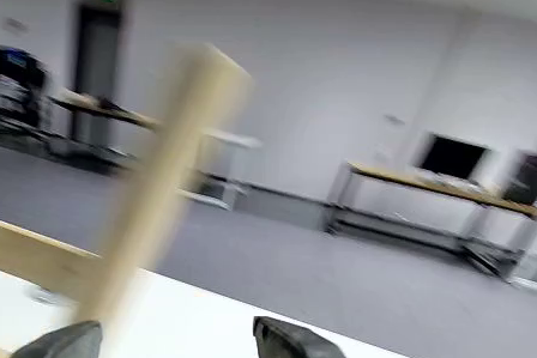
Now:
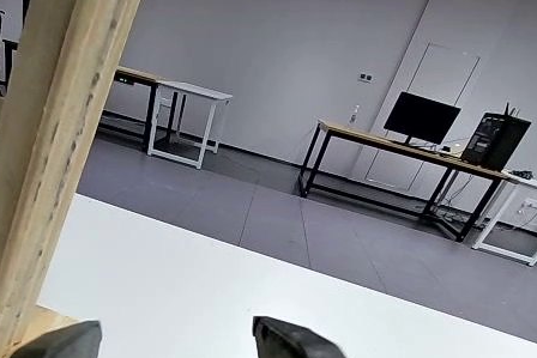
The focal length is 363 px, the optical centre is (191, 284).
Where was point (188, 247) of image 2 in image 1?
[220, 315]
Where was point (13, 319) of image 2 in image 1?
out of view
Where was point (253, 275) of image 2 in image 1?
hidden
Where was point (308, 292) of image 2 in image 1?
out of view
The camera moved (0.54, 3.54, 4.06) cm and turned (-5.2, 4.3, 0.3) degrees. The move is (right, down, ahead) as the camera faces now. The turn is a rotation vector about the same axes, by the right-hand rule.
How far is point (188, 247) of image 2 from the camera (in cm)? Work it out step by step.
Match in image 1: (220, 315)
Lens distortion: small
Without the rotation = (220, 315) rotated by (5.2, -4.3, -0.3) degrees = (193, 282)
Shift in y = 282 − 247 = 35 px
Pixels from centre = 282 − 284 = -2 px
Depth = (focal length × move down − pixels from centre × move ahead) / shift = (363 × 3.54 − (-2) × 4.06) / 35 = (1285.02 − (-8.12)) / 35 = 1293.14 / 35 = 36.9 cm
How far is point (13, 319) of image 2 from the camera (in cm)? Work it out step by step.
Match in image 1: out of view, so can't triangulate
Estimated depth ≈ 16.1 cm
